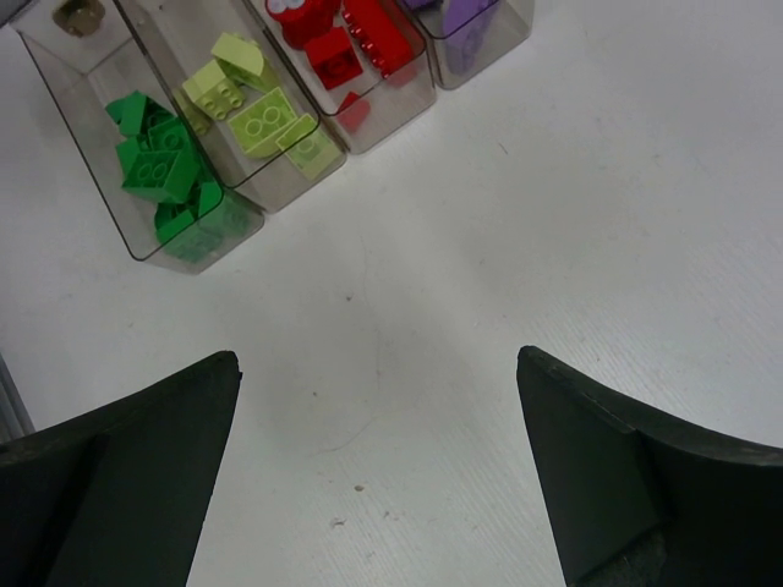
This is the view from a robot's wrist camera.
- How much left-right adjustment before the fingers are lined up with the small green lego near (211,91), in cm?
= left: 12.8
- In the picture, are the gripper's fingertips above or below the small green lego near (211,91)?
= below
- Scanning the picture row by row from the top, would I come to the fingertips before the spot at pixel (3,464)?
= yes
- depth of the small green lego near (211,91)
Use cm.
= 35.2
